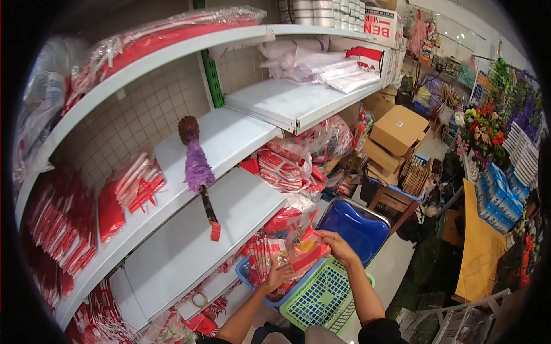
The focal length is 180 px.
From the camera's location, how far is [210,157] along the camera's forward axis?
452 millimetres

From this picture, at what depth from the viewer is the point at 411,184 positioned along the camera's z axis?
806mm

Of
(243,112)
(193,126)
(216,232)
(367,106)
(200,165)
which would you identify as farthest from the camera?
(367,106)

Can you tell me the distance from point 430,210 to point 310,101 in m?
1.807

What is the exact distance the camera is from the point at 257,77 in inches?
31.17

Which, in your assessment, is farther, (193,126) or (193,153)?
(193,126)

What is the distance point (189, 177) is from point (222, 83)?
0.531 m

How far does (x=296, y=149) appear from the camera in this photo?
3.065ft

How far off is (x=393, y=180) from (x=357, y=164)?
0.616 meters

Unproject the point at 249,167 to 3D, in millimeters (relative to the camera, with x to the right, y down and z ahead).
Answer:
(-171, -31, 898)

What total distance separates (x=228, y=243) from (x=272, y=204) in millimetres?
247

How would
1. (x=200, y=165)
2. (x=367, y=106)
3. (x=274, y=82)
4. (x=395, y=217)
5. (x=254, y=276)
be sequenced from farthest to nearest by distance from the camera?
(x=367, y=106) > (x=395, y=217) > (x=274, y=82) > (x=254, y=276) > (x=200, y=165)

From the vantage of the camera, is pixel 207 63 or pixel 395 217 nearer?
pixel 207 63

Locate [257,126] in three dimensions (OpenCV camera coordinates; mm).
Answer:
(-80, -147, 536)

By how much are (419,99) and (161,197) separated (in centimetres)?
380.7

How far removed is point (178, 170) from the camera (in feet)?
1.419

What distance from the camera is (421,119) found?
76.4 centimetres

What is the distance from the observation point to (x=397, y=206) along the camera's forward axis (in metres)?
0.950

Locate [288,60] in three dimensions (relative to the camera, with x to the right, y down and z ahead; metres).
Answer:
(0.031, -0.553, 0.739)

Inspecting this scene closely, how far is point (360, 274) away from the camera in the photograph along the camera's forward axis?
0.385 m

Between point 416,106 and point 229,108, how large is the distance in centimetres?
335.8

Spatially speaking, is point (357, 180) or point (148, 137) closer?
point (148, 137)

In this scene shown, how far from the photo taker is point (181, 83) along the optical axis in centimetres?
53.0
